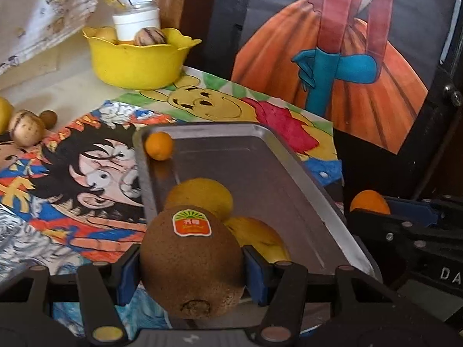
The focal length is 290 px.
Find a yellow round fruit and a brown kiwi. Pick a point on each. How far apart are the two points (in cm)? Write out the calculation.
Yellow round fruit: at (203, 193), depth: about 23.3 cm
Brown kiwi: at (192, 269), depth: about 11.8 cm
Offset across the image: about 2.9 cm
Depth offset = 23.3 - 11.8 = 11.5 cm
Total distance = sqrt(offset across the image^2 + depth offset^2) = sqrt(2.9^2 + 11.5^2) = 11.9 cm
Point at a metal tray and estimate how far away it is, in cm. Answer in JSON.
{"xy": [269, 184], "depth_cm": 33.7}
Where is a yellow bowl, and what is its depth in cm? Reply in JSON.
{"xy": [123, 65], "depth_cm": 44.4}
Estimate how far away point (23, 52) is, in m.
0.36
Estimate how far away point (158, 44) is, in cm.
41.9
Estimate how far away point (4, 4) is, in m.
0.28
